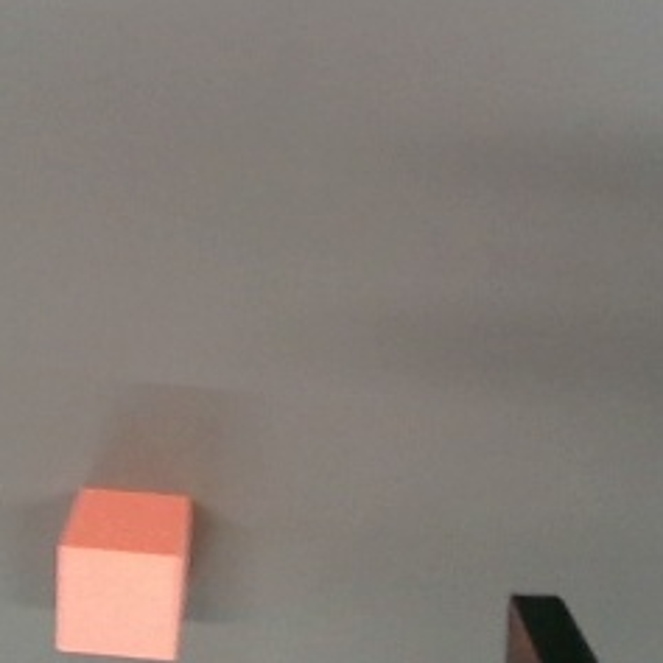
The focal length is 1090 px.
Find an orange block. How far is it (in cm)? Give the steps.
Pixel: (127, 572)
Opposite edges: (115, 655), (129, 491)
Size in the image = sqrt((129 - 115)^2 + (655 - 491)^2) = 165 px
True size: about 8.3 cm
Distance from the camera = focal length * true size / size in the image = 1090 * 8.3 / 165 = 54.8 cm
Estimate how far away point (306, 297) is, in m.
0.56
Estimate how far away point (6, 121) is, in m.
0.53
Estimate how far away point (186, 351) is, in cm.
56.9
